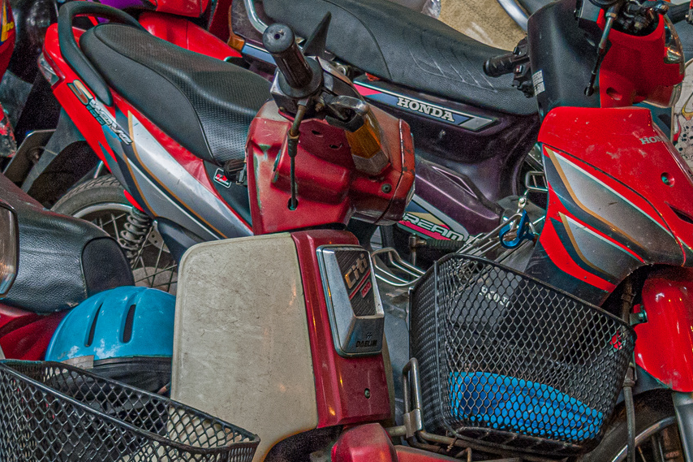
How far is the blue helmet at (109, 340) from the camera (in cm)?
163.1
